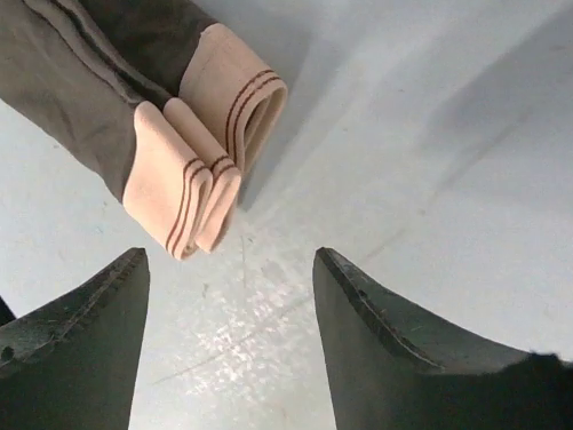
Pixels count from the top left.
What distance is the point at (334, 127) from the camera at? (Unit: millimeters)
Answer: The camera is 171 mm from the point at (334, 127).
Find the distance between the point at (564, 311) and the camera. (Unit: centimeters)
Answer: 16.1 cm or so.
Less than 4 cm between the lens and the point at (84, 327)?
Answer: no
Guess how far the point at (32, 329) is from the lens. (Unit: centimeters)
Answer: 8.0 cm, roughly.
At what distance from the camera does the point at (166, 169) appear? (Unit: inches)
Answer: Depth: 6.5 in.
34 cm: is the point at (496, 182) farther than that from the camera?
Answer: no
